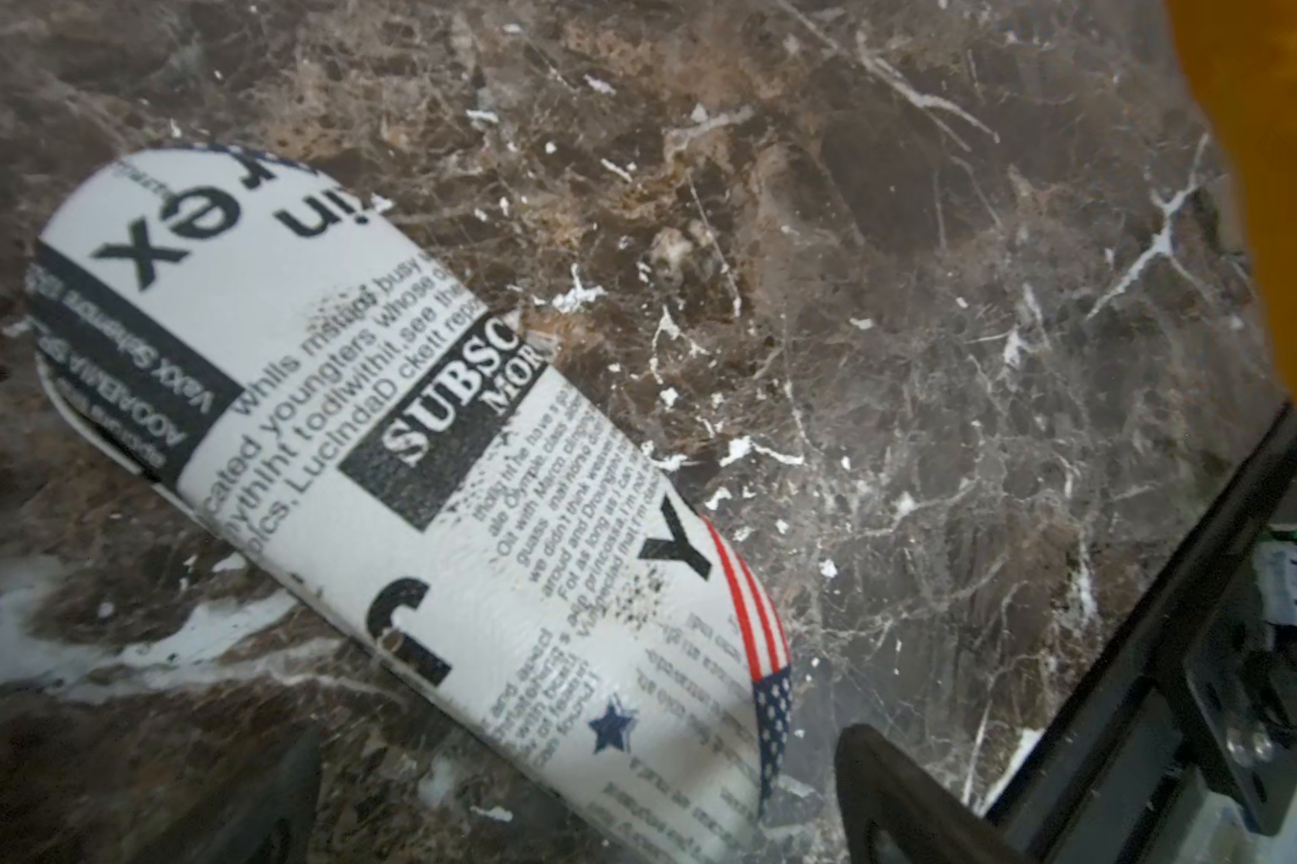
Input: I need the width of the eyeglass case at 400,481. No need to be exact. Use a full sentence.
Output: To grasp the eyeglass case at 400,481, the gripper must open about 0.06 meters.
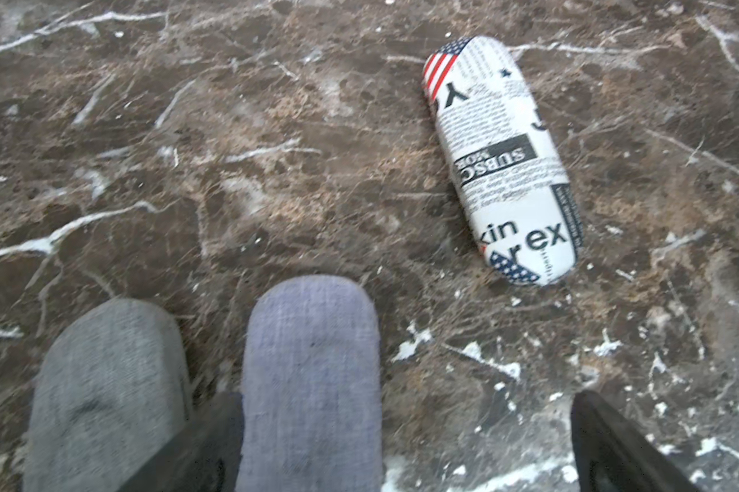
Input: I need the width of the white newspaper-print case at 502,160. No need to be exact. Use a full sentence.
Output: To grasp the white newspaper-print case at 502,160, the gripper must open about 0.06 meters.
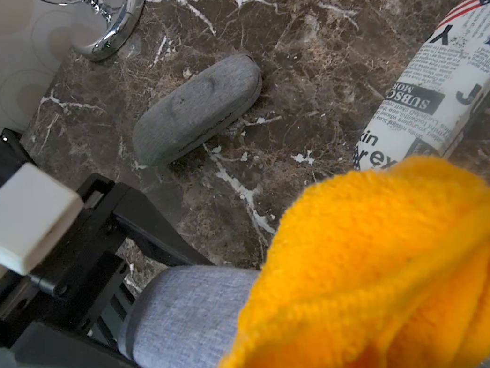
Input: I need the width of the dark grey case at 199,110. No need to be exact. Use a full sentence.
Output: To grasp the dark grey case at 199,110, the gripper must open about 0.06 meters.
